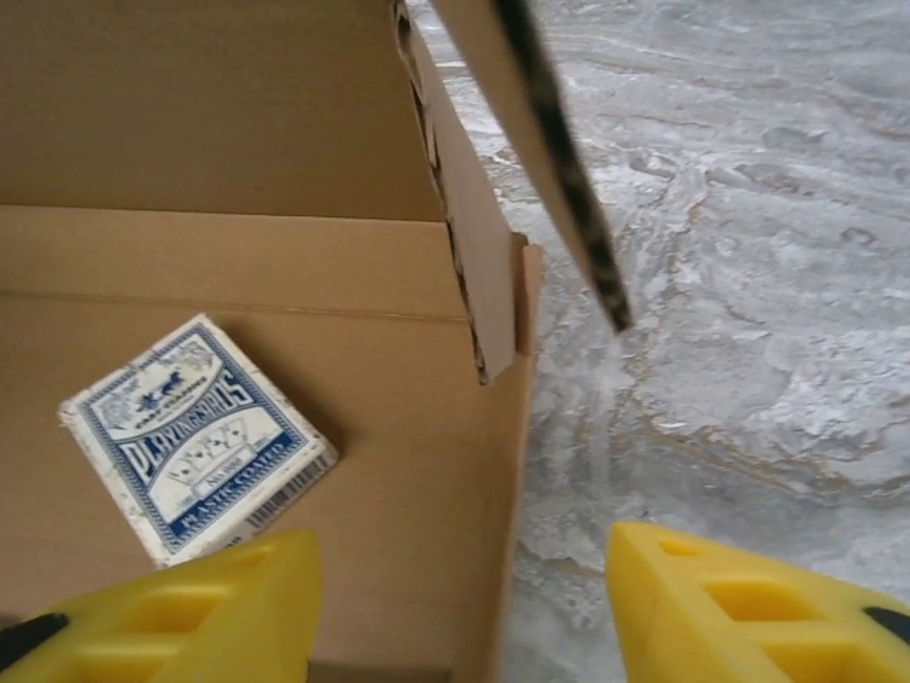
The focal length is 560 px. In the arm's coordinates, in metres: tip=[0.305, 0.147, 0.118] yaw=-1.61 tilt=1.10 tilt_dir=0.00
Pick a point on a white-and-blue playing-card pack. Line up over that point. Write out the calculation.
White-and-blue playing-card pack: pixel (194, 441)
Where the gripper would land: (492, 652)
Gap right in the image ~ -0.105 m
Gap up in the image ~ 0.068 m
Image right, in the arm's axes = (cos(yaw), sin(yaw)) = (cos(-1.61), sin(-1.61)) = (-0.039, -0.999)
Image up, in the arm's axes = (-sin(yaw), cos(yaw)) = (0.999, -0.039)
Move = gap right * image right + gap up * image up = -0.105 * (-0.039, -0.999) + 0.068 * (0.999, -0.039) = (0.072, 0.102) m
New position = tip + move = (0.305, 0.147) + (0.072, 0.102) = (0.377, 0.249) m
Distance to move = sqrt(0.072**2 + 0.102**2) = 0.125 m
Lined up to begin with (within 0.02 m)? 0.125 >= 0.02, so no
